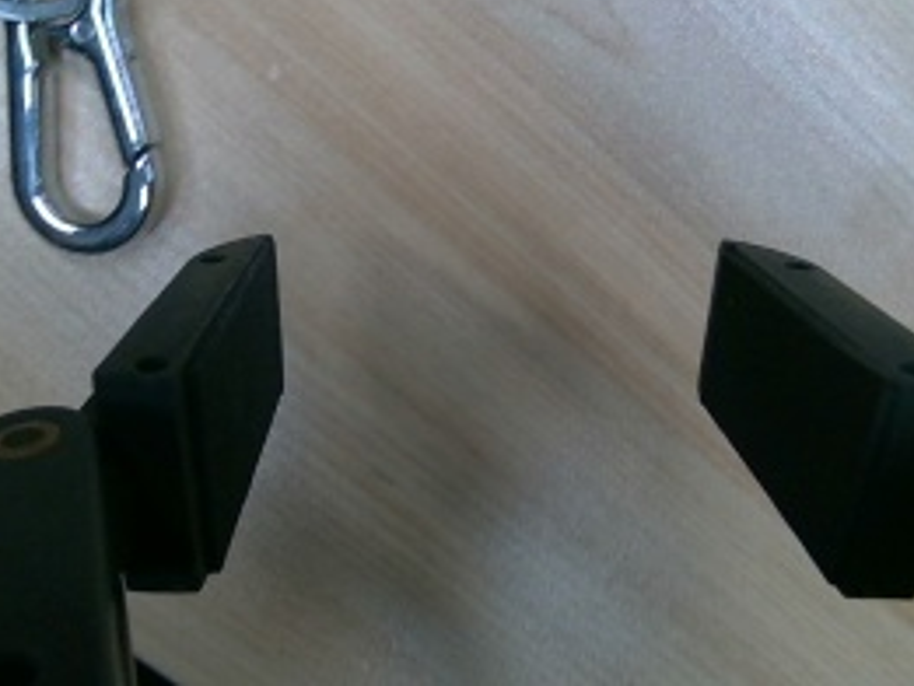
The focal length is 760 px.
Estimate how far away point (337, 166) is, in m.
0.12
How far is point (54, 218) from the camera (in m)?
0.12
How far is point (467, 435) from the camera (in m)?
0.13
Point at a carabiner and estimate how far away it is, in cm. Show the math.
Location: (92, 33)
Opposite edges: (11, 99), (134, 75)
Span in the image = √((134 − 11)² + (99 − 75)²) = 125 px
Physical span ≈ 1.9 cm
Depth = focal length × physical span / span in the image = 760 × 1.9 / 125 = 11.6 cm
